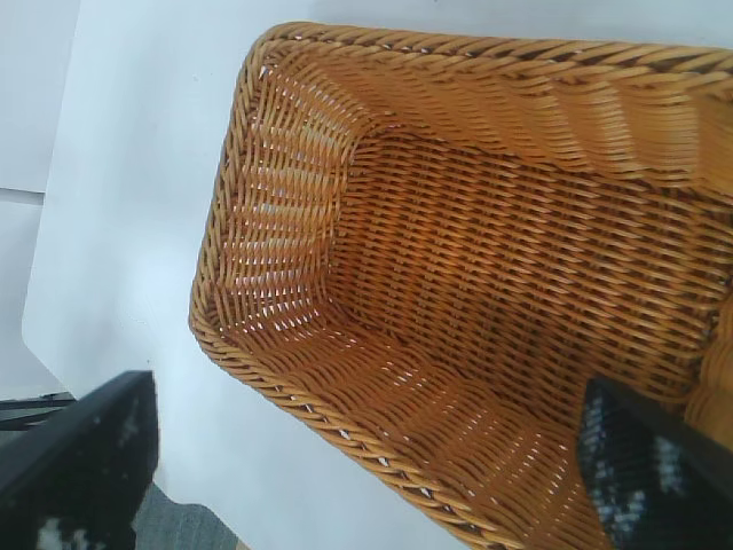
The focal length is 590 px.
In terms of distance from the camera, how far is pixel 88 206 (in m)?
0.581

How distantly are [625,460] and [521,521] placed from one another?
12.7cm

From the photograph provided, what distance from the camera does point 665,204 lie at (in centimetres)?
25.6

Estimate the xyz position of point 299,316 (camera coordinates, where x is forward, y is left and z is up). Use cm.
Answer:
(34.7, 4.2, -3.2)

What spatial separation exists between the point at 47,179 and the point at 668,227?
62.5 centimetres

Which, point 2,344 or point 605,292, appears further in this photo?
point 2,344

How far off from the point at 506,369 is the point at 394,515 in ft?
0.375

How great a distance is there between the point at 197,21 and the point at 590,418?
1.550 feet

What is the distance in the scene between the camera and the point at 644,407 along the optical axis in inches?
4.12

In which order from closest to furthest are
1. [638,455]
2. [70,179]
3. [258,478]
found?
[638,455] → [258,478] → [70,179]

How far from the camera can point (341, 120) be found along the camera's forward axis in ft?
1.112

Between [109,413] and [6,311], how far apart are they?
2.189 feet

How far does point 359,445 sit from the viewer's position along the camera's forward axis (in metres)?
0.240

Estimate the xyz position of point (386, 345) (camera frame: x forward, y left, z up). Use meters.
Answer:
(0.334, -0.009, -0.048)

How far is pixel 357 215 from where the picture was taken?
0.362 m

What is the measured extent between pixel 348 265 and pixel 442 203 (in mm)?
75

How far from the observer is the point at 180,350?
477 millimetres

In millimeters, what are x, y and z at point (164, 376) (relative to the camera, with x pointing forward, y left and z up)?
(488, 170, -94)

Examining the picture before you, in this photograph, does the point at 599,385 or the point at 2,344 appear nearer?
the point at 599,385

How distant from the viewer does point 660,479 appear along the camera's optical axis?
0.309 ft

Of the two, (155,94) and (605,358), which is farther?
(155,94)

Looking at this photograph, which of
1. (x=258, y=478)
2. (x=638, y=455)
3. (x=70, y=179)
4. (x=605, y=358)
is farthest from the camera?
(x=70, y=179)

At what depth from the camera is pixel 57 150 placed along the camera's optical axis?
0.629 m
